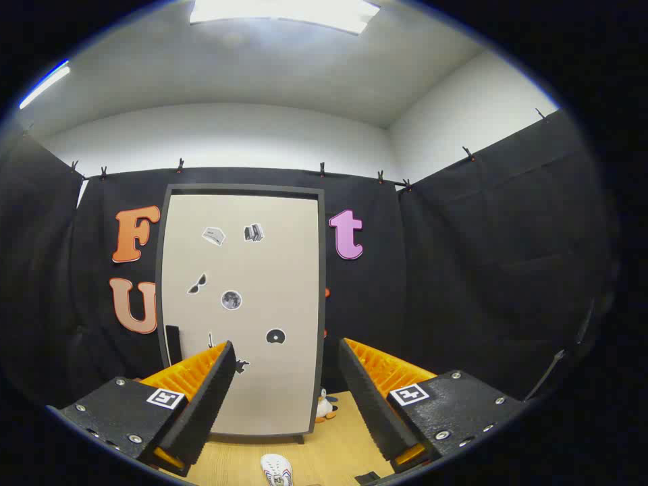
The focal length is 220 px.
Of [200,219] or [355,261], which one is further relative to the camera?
[355,261]

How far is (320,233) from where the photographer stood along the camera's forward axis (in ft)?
1.597

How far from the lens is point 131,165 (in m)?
1.090

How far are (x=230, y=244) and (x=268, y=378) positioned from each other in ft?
1.132

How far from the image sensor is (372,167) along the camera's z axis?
189.1cm

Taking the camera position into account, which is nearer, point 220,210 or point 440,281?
point 220,210

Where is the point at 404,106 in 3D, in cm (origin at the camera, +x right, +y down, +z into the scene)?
(90.6, -159.1, 175.4)

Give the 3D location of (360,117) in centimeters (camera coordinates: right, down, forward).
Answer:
(44.8, -153.4, 199.2)

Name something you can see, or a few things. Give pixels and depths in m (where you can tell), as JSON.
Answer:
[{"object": "wooden floor", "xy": [336, 439]}, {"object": "white shoe", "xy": [276, 468]}, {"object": "tall shoe cabinet", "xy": [241, 311], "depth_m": 0.396}, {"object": "dark handle", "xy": [172, 345], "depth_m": 0.317}]

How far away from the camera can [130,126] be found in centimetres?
111.1

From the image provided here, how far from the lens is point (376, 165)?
75.84 inches

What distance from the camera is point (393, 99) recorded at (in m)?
1.675

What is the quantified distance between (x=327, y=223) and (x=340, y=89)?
1624mm

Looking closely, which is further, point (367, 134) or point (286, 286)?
point (367, 134)

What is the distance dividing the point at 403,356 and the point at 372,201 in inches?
41.25

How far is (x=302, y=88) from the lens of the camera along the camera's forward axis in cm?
155.6

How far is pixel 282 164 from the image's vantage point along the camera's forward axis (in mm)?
1552

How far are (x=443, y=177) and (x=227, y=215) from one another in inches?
43.12
